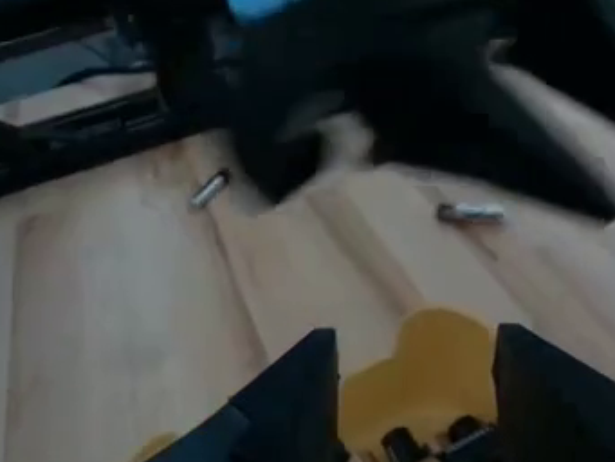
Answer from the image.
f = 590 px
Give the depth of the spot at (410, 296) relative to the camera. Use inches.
13.0 in or so.

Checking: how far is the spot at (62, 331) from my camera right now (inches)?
That's 14.1 in.

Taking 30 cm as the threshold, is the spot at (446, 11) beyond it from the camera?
no

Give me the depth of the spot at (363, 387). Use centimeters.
The camera is 25.3 cm from the spot at (363, 387).

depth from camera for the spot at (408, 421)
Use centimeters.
About 26.0 cm.

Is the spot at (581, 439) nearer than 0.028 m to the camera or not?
no

